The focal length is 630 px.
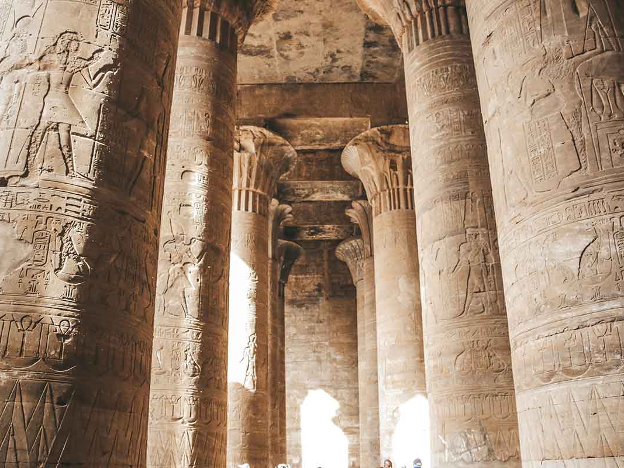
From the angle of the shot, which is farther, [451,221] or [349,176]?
[349,176]

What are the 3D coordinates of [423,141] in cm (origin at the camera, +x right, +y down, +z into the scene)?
(122, -102, 692)

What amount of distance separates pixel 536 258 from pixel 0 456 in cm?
266

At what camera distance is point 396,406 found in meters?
10.9

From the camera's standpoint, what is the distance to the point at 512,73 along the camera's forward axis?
12.4 feet

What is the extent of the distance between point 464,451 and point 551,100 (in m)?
3.51

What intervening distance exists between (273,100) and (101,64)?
10842 millimetres

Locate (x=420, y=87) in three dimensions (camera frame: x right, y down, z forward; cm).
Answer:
(125, -169, 724)

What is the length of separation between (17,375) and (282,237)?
57.0 feet

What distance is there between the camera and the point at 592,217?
313 cm

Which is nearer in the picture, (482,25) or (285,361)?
(482,25)

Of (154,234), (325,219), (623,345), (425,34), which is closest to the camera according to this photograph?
(623,345)

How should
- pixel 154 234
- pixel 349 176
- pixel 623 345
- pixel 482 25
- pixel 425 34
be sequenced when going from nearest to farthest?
pixel 623 345 → pixel 154 234 → pixel 482 25 → pixel 425 34 → pixel 349 176

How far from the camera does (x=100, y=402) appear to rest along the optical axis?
2.88 metres

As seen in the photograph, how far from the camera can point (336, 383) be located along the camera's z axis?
75.7 ft

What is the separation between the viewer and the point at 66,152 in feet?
10.2

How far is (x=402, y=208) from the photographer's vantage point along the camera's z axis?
12.6m

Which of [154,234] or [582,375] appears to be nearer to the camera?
[582,375]

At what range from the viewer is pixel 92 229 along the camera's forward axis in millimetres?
3067

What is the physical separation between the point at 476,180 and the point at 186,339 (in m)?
3.37

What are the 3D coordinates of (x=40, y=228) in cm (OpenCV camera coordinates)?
(-125, -3, 291)

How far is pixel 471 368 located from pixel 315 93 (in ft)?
30.9

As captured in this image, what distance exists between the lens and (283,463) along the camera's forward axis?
706 inches
